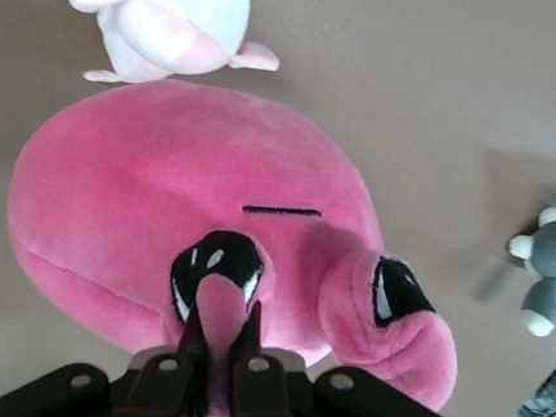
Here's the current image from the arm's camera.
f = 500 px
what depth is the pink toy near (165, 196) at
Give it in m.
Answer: ~0.196 metres.
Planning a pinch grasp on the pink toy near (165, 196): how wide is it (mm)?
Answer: ~161 millimetres.
